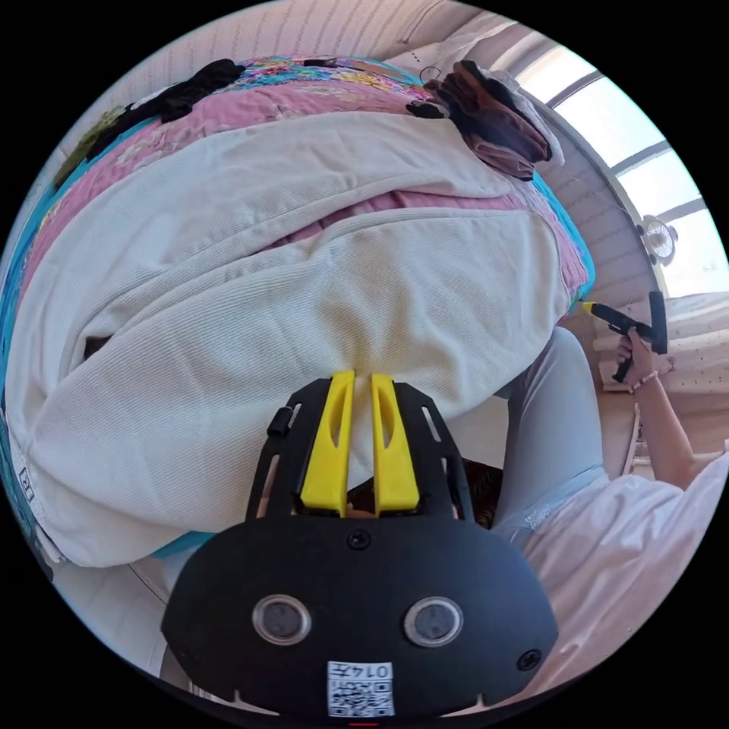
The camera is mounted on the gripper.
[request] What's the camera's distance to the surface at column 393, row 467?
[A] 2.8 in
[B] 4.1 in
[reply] A
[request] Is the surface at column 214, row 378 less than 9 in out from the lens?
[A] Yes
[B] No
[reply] A
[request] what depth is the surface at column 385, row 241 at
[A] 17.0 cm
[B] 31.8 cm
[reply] A
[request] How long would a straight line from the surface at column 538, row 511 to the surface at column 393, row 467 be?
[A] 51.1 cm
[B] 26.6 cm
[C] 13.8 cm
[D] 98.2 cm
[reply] B
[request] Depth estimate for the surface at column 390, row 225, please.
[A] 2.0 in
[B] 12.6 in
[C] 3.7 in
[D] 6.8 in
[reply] D
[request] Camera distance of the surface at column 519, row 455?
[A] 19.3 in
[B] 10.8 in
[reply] B
